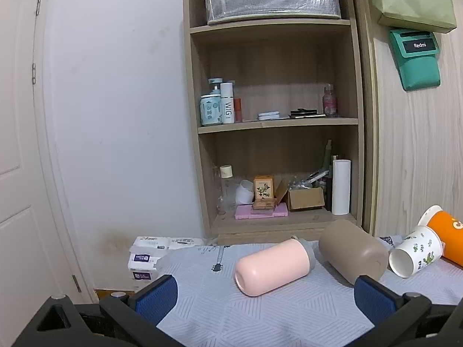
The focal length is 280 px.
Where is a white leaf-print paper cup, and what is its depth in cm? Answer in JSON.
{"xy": [415, 251], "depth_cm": 39.3}
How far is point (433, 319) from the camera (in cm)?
7.9
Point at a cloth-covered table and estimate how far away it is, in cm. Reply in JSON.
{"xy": [259, 318], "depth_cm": 35.8}
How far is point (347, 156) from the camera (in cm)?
89.2
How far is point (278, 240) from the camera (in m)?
0.855
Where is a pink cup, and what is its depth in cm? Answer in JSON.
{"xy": [272, 268], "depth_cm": 39.6}
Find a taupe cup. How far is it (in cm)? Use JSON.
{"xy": [352, 257], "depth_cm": 39.1}
